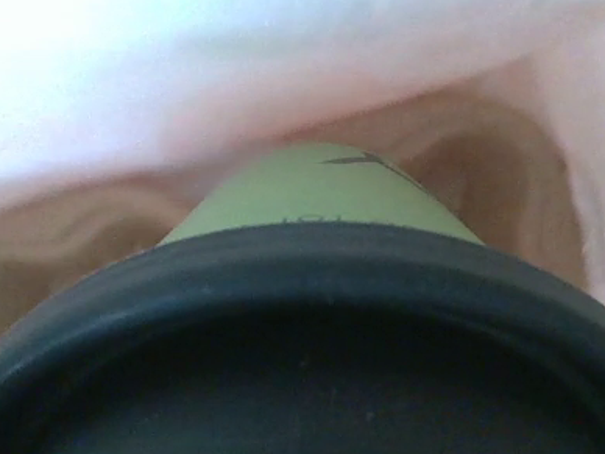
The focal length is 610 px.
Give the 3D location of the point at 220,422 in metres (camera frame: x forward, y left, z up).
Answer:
(0.048, 0.007, -0.016)

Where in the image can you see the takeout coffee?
(315, 197)

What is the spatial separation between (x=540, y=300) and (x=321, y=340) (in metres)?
0.020

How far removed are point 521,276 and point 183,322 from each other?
3.1 cm

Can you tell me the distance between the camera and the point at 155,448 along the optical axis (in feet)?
0.159

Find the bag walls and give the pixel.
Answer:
(58, 259)

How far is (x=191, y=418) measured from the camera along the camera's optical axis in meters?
0.049

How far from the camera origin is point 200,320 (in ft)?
0.182

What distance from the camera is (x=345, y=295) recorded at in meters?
0.053

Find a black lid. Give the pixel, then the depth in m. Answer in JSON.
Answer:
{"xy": [323, 415], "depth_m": 0.047}

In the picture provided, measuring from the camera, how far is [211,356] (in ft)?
0.180

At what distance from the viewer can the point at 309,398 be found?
0.160ft

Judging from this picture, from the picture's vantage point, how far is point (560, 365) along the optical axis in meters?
0.058

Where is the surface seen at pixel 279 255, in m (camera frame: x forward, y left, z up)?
(0.054, 0.002, -0.003)

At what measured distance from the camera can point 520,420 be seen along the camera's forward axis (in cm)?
5.1

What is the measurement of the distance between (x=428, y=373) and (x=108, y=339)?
0.095 ft
